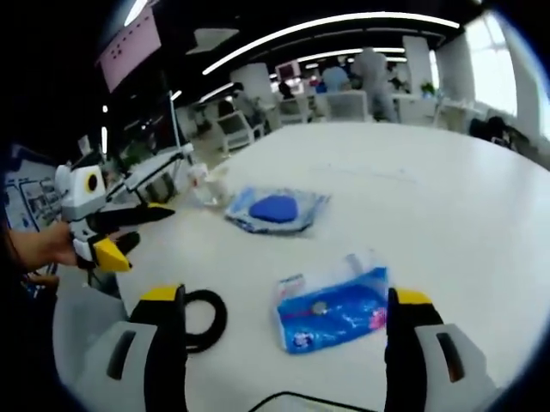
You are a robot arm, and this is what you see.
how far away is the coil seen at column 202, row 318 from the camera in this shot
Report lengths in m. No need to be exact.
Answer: 0.21 m or so.
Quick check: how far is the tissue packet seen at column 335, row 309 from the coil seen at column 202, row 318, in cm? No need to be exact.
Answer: approx 19 cm
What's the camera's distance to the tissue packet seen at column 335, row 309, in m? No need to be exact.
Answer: Roughly 0.18 m from the viewpoint.
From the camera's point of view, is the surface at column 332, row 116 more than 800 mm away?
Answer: yes
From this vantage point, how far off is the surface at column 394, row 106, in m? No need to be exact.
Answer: The surface at column 394, row 106 sits about 1.93 m away.
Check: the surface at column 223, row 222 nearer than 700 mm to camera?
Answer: yes
